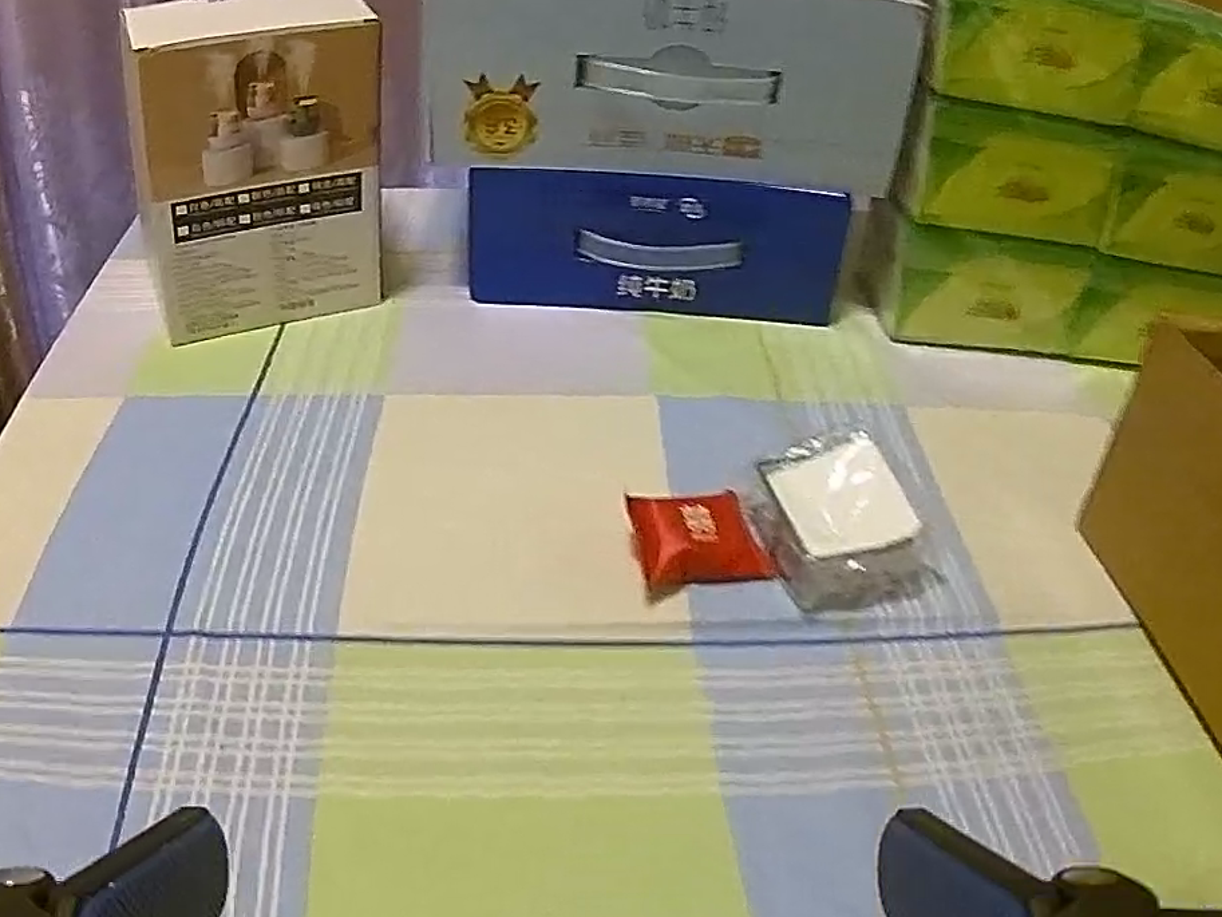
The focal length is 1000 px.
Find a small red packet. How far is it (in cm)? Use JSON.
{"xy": [693, 545], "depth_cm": 41.6}
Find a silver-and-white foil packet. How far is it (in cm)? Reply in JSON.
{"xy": [846, 516], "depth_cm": 41.7}
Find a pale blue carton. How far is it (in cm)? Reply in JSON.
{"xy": [672, 62], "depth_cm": 48.5}
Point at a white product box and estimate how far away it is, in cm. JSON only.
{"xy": [254, 163], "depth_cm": 48.5}
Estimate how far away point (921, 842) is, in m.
0.123
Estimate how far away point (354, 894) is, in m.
0.312
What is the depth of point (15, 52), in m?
1.204
